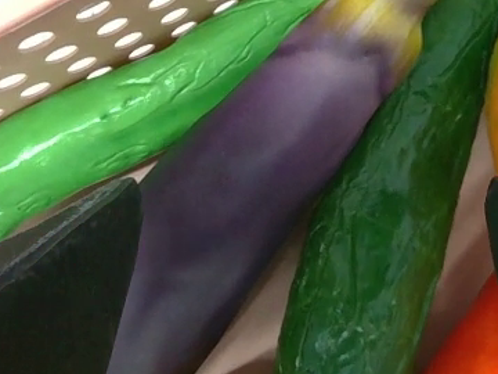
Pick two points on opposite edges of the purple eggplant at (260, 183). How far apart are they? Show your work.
Actual size ≈ 4.0 cm
Edge pixels: (189, 133), (302, 212)
Apparent size = √((302 − 189)² + (212 − 133)²) = 138 px
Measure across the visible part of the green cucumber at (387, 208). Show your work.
Actual size ≈ 3.8 cm
Edge pixels: (325, 192), (449, 225)
Apparent size = √((449 − 325)² + (225 − 192)²) = 128 px
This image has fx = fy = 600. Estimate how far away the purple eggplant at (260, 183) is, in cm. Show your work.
Distance from the camera = focal length × actual size ÷ apparent size = 600 × 4.0 ÷ 138 = 17.4 cm
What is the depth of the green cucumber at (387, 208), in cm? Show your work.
Distance from the camera = focal length × actual size ÷ apparent size = 600 × 3.8 ÷ 128 = 17.8 cm
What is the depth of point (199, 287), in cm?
16.3
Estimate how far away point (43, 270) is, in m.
0.10
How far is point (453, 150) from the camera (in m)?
0.18
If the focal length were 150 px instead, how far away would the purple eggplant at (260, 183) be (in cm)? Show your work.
Distance from the camera = focal length × actual size ÷ apparent size = 150 × 4.0 ÷ 138 = 4.3 cm
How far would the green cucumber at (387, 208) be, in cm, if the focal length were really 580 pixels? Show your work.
Distance from the camera = focal length × actual size ÷ apparent size = 580 × 3.8 ÷ 128 = 17.2 cm
